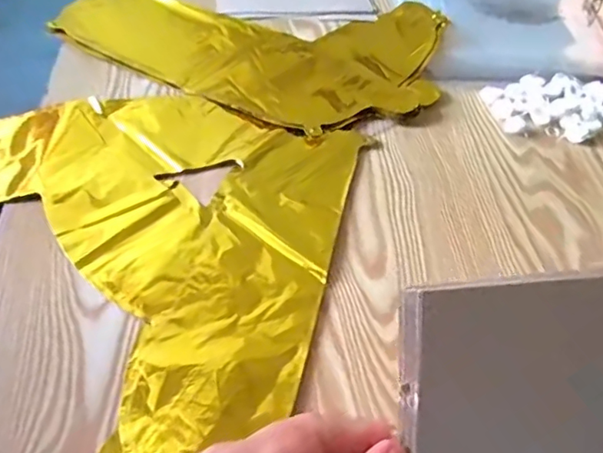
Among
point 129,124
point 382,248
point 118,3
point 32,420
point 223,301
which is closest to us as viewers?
point 32,420

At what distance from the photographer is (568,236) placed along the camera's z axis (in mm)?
454

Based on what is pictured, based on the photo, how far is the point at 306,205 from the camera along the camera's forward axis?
1.504 ft

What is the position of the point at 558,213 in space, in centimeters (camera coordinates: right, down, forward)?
(23.4, -1.2, 47.1)

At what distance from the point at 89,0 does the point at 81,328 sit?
1.475ft

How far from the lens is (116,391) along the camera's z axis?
0.36m

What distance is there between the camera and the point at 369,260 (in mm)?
433

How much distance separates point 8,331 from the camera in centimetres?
38.0

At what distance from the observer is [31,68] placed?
64.1cm

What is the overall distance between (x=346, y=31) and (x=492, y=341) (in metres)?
0.44

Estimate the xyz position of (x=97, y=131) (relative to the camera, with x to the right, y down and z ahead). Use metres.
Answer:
(-0.188, -0.088, 0.505)

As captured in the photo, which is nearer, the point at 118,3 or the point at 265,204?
the point at 265,204

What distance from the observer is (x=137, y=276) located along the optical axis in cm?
41.2

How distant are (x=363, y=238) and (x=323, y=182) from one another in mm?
66

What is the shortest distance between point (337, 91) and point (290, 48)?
0.311 ft

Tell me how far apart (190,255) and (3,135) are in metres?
0.24

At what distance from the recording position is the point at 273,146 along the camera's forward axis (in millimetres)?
504

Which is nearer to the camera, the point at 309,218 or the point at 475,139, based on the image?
the point at 309,218

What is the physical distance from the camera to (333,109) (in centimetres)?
53.4

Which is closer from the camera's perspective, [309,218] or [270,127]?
[309,218]

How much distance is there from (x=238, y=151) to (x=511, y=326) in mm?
301

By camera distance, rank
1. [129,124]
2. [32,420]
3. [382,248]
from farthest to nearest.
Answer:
[129,124], [382,248], [32,420]

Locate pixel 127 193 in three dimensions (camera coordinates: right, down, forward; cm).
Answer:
(-14.7, -2.8, 46.0)
